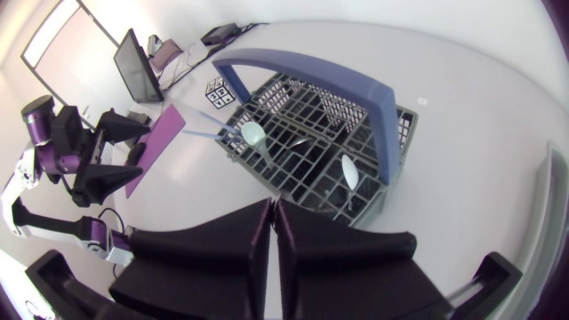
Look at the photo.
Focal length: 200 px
The 3D distance between the pale green spoon at x=253, y=134 and the silver spoon at x=349, y=169 comes to 11.1 centimeters.
The photo places the surface at x=370, y=165 at a depth of 16.1 centimeters.
Measured in 3D, the distance from the surface at x=248, y=203 to the blue handle at x=310, y=76 is 27.1 centimeters.
The estimated depth of the pale green spoon at x=253, y=134 from the camera is 22.2 centimeters.
Of the silver spoon at x=349, y=169 and the blue handle at x=310, y=76, the shallower in depth is the blue handle.
In this image, the depth of the surface at x=389, y=139 is roughly 11.1 centimeters.
The surface at x=370, y=165 and the surface at x=443, y=176 sit about 17.2 centimeters from each other.
